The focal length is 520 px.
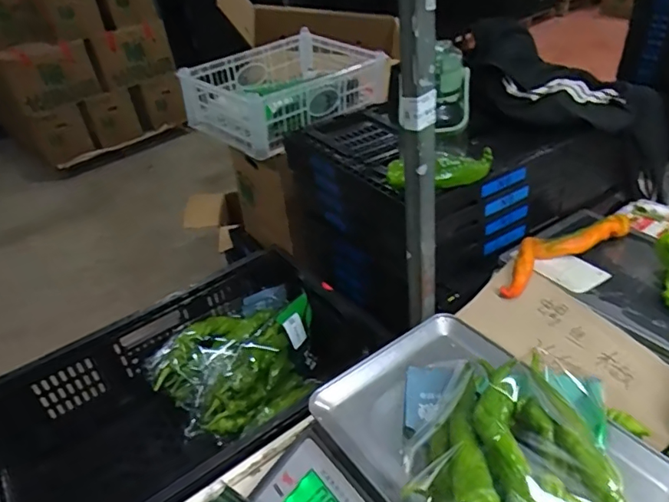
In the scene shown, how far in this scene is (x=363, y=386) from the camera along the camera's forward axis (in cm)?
61.6

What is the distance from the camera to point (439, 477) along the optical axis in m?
0.439

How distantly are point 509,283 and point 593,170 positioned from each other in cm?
33.8

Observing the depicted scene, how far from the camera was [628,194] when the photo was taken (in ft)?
3.472

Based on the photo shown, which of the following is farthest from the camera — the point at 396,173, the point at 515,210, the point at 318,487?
the point at 515,210

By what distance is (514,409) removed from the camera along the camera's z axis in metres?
0.535

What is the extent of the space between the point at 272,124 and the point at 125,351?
1.739 ft

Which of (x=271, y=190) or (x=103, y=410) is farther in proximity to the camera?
(x=271, y=190)

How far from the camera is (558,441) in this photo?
48.8cm

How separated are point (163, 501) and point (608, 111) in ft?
3.107

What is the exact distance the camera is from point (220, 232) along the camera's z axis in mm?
2017

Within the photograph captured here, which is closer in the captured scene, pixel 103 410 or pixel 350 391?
pixel 350 391

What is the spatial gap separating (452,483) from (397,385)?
20.1 centimetres

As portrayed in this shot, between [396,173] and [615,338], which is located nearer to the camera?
[615,338]

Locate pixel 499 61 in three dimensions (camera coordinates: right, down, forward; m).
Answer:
(0.307, -0.351, 0.957)

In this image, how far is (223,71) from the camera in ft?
3.965

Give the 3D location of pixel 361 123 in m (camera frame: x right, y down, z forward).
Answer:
(0.056, -0.260, 1.054)

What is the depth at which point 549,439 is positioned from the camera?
0.483m

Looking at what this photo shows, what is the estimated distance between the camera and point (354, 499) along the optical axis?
539 millimetres

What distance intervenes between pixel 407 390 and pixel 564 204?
1.841 ft

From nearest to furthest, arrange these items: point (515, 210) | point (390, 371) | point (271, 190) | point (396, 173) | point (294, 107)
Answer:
point (390, 371) < point (396, 173) < point (515, 210) < point (294, 107) < point (271, 190)

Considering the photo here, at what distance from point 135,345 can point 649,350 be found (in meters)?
0.828

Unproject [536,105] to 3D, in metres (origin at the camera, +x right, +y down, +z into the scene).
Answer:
(0.368, -0.264, 0.938)
